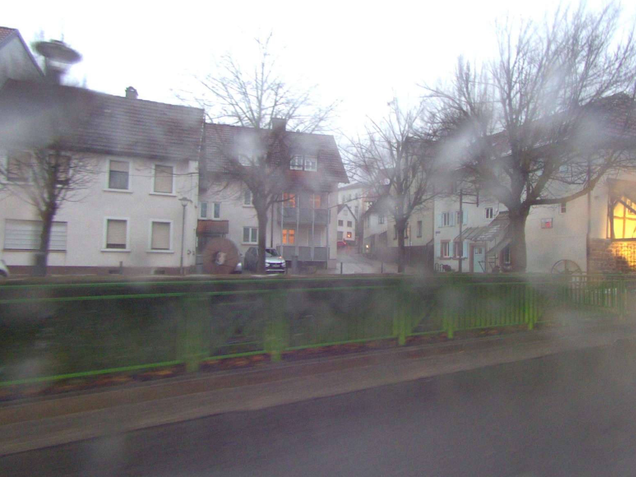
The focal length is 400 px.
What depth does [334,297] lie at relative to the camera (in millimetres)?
5448

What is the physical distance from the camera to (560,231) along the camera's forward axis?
71.0ft

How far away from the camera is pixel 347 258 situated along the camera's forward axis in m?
5.93

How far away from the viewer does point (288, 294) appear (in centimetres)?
521

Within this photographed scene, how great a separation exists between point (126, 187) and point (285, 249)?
39.1 ft

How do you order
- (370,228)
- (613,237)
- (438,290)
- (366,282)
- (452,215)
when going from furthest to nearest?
(370,228) → (452,215) → (613,237) → (438,290) → (366,282)

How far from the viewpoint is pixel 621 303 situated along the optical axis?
8825mm

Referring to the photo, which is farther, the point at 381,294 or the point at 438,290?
the point at 438,290

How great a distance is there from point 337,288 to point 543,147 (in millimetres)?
7397

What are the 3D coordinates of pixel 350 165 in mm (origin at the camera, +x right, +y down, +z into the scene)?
(1472, -3244, 18711)

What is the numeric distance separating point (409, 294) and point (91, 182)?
1941 centimetres

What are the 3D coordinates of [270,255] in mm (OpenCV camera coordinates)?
(-2988, 1058, 25464)

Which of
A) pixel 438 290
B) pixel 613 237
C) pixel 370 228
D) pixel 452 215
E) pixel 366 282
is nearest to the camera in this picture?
pixel 366 282

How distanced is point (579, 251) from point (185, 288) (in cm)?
2198

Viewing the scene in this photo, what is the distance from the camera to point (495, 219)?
24.9 meters

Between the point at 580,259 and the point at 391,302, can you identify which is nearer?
the point at 391,302

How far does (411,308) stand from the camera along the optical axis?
6142 mm

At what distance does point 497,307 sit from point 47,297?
260 inches

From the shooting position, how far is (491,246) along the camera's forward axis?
25.0 m

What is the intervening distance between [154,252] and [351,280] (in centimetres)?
1825

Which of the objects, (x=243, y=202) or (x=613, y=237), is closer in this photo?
(x=613, y=237)

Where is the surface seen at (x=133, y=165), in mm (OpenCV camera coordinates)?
(-9557, -3658, 21160)

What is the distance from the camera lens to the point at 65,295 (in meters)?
3.87
